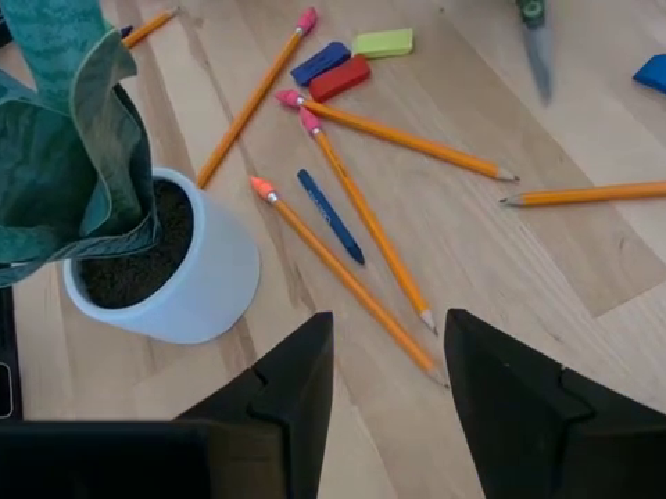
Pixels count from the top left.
(1) Need the left-right offset of the pen at 330,216 wrt the fingertips. Use centimeters. No need to be exact.
Solution: left: 2 cm
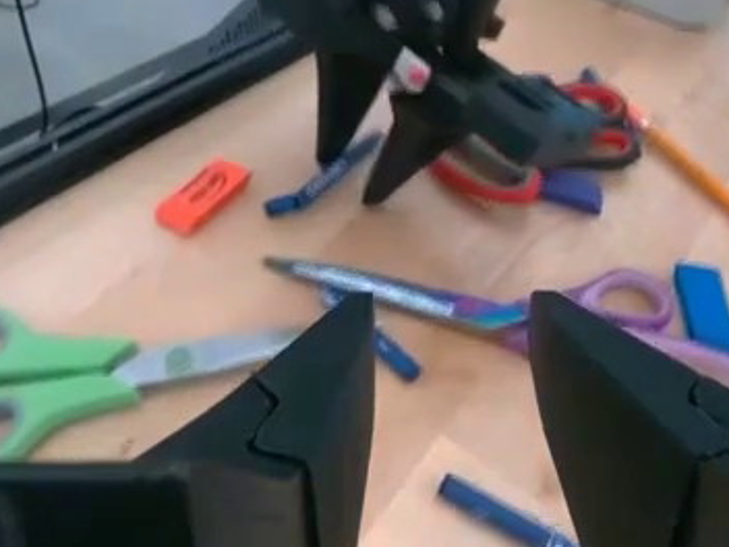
(2) Need the left-right offset of the blue eraser at 707,303 wrt the fingertips. Use centimeters. No need to be exact.
Solution: right: 13 cm
